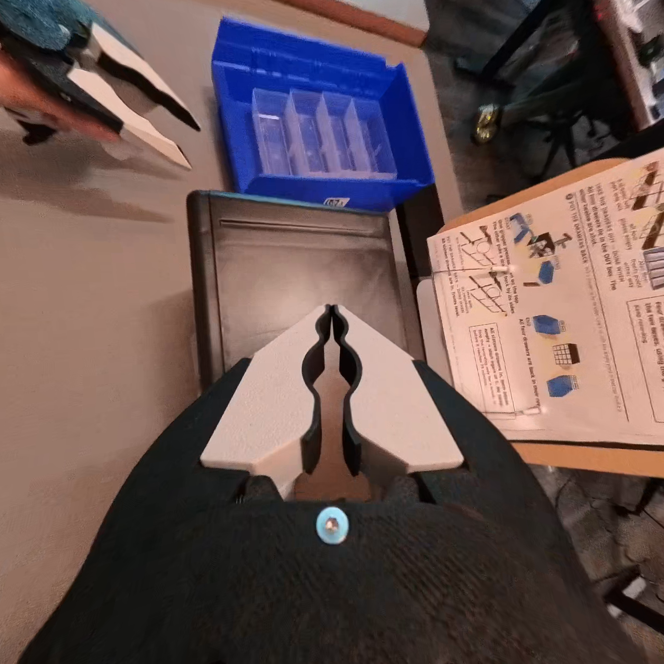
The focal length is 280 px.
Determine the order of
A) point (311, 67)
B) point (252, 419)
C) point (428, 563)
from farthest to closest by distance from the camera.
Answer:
point (311, 67) → point (252, 419) → point (428, 563)

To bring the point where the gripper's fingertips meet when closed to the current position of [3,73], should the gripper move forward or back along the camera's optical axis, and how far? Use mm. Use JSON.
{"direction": "forward", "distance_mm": 59}

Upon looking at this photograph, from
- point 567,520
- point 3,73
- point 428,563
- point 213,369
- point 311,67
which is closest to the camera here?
point 428,563

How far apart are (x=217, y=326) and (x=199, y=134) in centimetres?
39.0

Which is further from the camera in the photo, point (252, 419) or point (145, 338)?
point (145, 338)

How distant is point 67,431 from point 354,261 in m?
0.360

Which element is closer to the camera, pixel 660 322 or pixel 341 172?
pixel 660 322

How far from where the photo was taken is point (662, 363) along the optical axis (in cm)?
27.9

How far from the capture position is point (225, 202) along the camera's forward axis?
0.638ft

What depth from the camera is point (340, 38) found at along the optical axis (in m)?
0.545

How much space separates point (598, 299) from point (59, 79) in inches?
21.05

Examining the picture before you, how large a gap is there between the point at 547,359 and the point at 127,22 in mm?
731

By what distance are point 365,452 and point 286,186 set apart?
0.372 m

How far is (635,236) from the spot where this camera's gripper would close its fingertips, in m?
0.352

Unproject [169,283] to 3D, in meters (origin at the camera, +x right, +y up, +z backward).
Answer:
(-0.214, 0.064, -0.367)

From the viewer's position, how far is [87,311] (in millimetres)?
329

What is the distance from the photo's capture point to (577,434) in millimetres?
323

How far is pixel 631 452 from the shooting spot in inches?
11.68

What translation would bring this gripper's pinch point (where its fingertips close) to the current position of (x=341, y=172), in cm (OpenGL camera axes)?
(1.6, 24.1, -29.2)

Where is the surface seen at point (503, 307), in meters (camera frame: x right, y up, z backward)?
(0.223, 0.032, -0.363)

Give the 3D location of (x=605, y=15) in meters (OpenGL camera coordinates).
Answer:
(1.084, 1.252, -1.103)

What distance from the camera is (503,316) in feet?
1.191

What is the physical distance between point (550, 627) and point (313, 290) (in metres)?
0.190

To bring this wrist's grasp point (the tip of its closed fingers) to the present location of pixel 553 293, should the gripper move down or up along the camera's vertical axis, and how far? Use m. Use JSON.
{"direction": "up", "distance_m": 0.032}

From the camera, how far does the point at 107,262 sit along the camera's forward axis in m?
0.344

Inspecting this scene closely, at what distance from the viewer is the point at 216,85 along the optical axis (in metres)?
0.383
